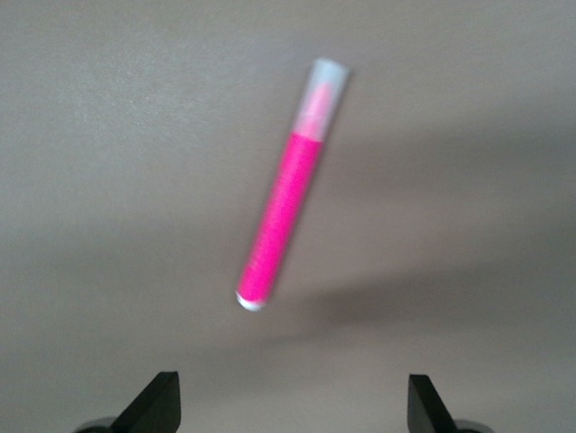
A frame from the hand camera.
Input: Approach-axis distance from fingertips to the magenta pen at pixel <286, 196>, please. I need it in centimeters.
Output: Approximately 5 cm.
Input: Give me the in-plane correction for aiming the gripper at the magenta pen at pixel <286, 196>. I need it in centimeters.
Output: You'd go 1 cm to the left and 8 cm up.
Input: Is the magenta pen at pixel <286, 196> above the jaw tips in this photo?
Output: Yes.
